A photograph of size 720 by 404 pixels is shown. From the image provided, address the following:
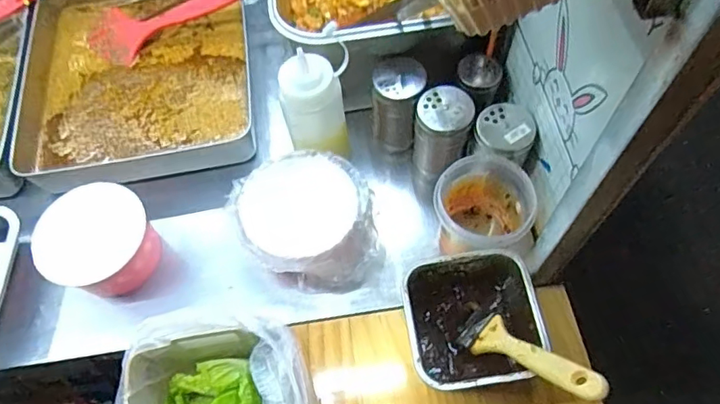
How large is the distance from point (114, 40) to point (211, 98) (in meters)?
0.19

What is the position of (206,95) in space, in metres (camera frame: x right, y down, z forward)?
(-0.205, -0.142, 0.716)

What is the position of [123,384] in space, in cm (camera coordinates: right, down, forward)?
(-23.4, 18.1, 53.1)

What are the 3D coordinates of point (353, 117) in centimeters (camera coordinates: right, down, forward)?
(-0.8, -11.3, 71.2)

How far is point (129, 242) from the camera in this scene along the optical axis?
56.7cm

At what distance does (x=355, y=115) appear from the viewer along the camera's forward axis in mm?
712

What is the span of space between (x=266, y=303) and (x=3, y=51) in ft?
1.84

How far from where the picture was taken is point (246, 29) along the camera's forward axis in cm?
78.7

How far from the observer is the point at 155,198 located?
0.67 metres

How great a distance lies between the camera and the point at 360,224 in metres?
0.54

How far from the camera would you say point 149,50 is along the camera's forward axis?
769mm

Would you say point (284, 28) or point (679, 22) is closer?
point (679, 22)

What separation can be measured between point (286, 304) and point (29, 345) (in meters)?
0.29

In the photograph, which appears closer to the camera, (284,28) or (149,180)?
(284,28)

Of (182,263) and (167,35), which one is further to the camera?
(167,35)

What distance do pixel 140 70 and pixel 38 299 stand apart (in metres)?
0.33

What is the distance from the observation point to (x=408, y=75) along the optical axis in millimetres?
612

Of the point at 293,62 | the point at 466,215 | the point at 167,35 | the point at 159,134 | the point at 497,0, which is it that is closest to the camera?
the point at 497,0

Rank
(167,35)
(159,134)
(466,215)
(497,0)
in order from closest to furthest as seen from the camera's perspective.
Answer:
1. (497,0)
2. (466,215)
3. (159,134)
4. (167,35)

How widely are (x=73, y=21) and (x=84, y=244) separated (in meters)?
0.43

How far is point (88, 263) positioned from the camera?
0.55 metres

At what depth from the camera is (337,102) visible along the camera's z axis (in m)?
0.58

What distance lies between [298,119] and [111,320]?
367mm
